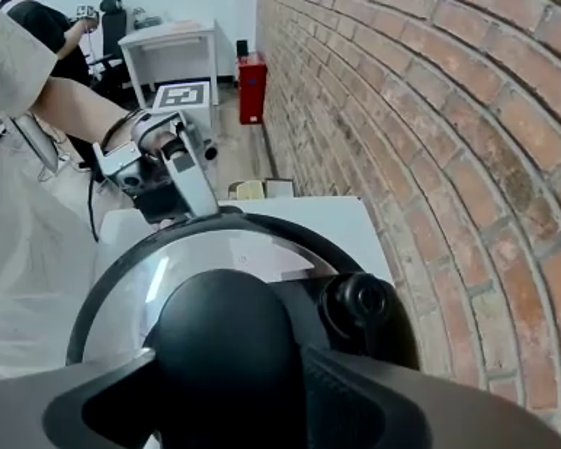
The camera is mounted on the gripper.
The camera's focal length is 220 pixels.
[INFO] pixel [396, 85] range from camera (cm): 40.2
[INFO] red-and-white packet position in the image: can't see any red-and-white packet
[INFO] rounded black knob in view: yes
